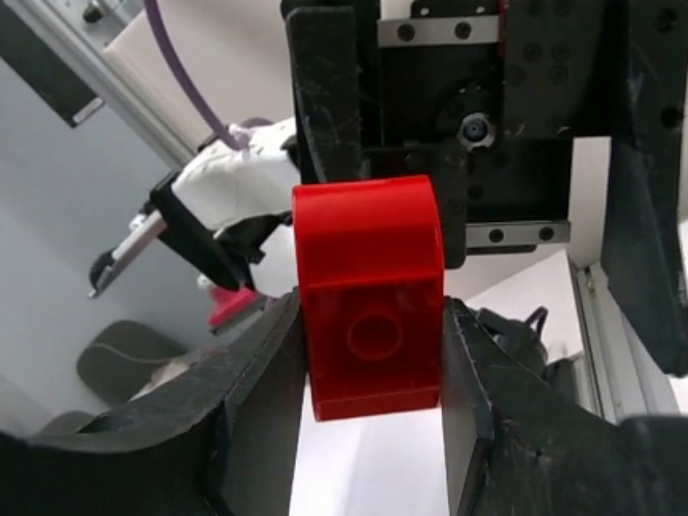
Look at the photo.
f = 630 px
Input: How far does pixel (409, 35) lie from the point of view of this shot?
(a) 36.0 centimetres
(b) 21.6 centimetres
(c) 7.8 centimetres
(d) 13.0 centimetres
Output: (b)
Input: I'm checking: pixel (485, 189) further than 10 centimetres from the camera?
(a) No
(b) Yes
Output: (b)
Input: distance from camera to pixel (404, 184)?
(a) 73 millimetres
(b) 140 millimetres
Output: (b)
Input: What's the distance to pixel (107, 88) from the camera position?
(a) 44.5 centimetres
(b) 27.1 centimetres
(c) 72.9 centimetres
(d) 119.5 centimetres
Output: (c)
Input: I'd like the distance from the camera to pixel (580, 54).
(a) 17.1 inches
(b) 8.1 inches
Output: (b)
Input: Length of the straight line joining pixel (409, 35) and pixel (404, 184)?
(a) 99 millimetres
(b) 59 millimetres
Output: (a)
